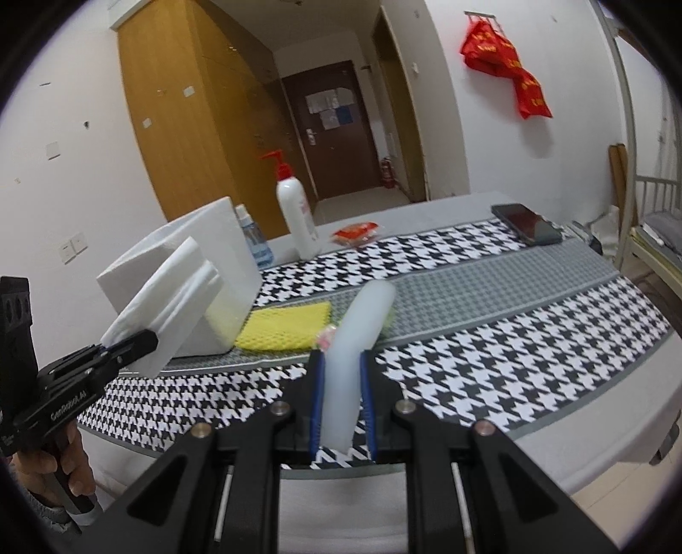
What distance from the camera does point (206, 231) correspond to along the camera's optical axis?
0.950ft

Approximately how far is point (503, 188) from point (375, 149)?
2.707 meters

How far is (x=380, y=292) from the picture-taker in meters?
0.167

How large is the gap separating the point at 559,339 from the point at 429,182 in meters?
2.061

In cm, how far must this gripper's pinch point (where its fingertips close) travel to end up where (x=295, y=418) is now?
5.6

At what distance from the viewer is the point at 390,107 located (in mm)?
2291

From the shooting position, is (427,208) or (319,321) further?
(427,208)

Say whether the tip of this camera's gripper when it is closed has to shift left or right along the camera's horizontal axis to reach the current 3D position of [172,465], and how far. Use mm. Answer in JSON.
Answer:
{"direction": "left", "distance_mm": 48}

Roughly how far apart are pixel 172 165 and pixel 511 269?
1.725 metres

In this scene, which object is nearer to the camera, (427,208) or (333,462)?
(333,462)

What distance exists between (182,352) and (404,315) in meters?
0.301

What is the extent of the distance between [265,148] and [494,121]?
172.4cm

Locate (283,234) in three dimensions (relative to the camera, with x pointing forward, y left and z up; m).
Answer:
(2.035, 0.465, 0.446)

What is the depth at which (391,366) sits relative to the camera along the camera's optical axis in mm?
232

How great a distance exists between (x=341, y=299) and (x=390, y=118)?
2.957 meters

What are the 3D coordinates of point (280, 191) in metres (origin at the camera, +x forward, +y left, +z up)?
(0.400, 0.101, 0.162)

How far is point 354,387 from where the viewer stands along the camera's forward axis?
11.9 centimetres

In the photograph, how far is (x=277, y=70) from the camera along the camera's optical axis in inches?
105.02

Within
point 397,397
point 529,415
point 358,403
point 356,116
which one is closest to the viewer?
point 397,397

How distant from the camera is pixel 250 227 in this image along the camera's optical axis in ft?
1.502

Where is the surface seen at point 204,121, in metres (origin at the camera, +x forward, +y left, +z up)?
(1.088, 0.769, 0.947)

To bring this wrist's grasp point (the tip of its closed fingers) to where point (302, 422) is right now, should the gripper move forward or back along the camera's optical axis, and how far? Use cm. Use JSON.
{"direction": "back", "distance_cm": 5.5}

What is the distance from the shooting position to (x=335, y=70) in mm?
2710

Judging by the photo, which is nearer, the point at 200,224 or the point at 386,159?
the point at 200,224

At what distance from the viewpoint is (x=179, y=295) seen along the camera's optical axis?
0.582 feet

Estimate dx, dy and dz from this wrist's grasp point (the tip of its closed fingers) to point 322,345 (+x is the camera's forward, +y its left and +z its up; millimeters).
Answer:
(98, 18, -13)

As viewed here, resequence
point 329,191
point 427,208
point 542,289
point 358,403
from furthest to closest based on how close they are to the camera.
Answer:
1. point 329,191
2. point 427,208
3. point 542,289
4. point 358,403
